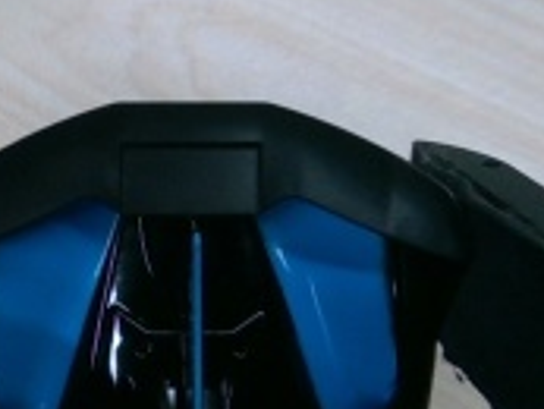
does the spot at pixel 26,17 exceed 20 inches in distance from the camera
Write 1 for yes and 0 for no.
0

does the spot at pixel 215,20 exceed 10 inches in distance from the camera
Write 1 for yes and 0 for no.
0

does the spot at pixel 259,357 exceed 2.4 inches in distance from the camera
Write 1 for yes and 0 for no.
1

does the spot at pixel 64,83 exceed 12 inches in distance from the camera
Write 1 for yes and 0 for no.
0

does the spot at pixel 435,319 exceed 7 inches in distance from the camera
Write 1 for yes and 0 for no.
0

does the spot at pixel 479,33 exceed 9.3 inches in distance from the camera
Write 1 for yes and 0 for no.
0

